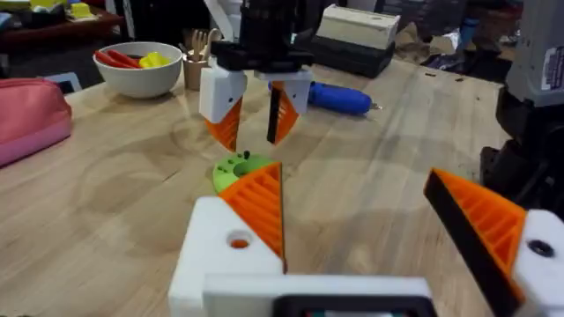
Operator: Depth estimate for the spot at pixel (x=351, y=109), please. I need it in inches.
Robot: 23.6
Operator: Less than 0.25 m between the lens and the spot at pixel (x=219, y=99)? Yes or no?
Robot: no
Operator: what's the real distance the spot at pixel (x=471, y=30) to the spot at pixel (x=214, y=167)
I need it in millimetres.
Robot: 1458
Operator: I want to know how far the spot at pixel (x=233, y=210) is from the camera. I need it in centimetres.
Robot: 14.9
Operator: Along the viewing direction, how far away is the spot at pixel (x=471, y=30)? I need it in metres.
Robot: 1.409
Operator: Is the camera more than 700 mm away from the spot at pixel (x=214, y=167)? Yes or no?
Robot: no
